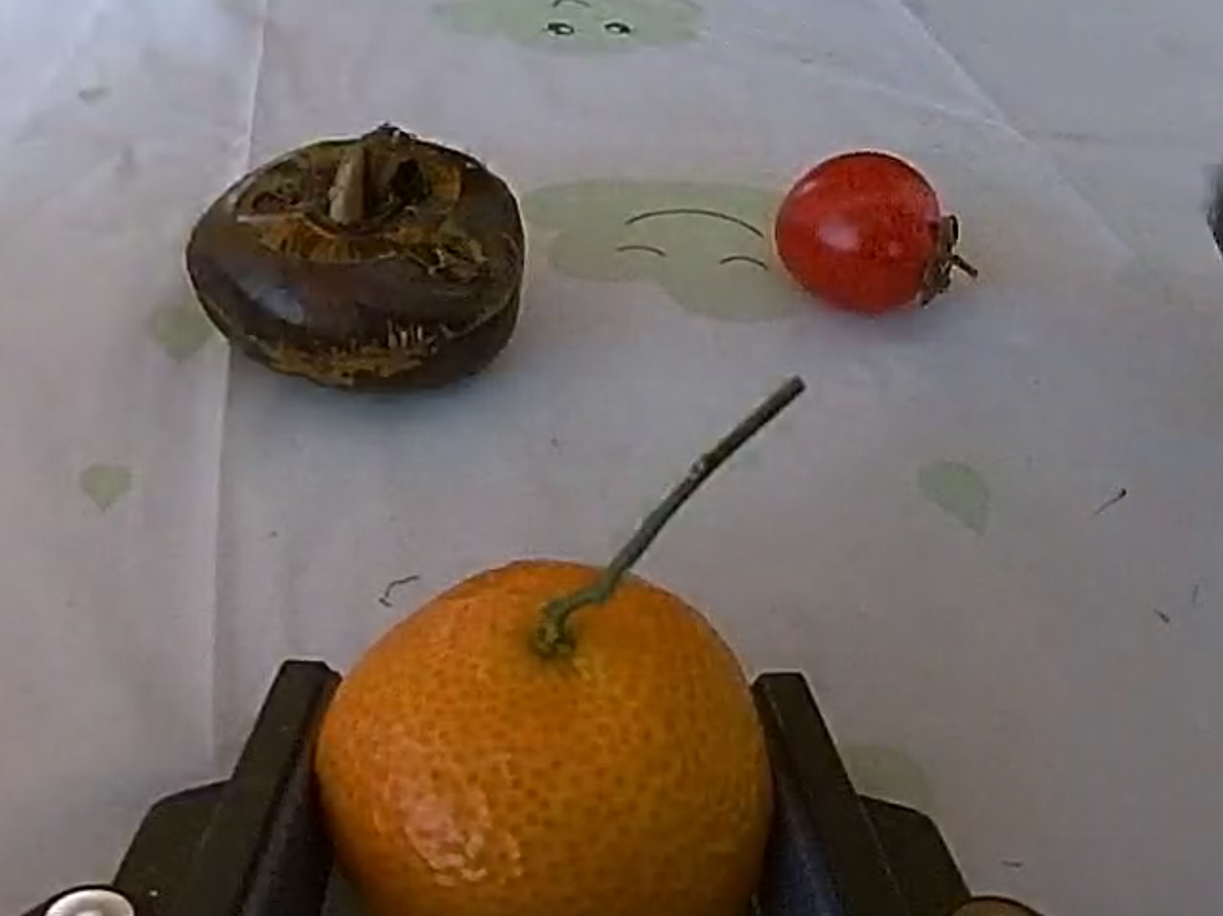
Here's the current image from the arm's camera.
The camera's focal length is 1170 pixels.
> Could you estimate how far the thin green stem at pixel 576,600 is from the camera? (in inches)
Around 3.8in.
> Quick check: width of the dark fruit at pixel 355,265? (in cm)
Roughly 4.9cm.
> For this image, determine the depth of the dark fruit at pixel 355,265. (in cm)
15.6cm from the camera.
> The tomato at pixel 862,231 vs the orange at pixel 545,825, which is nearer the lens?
The orange is nearer.
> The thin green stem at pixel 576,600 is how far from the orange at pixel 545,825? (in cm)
Just about 1.9cm.
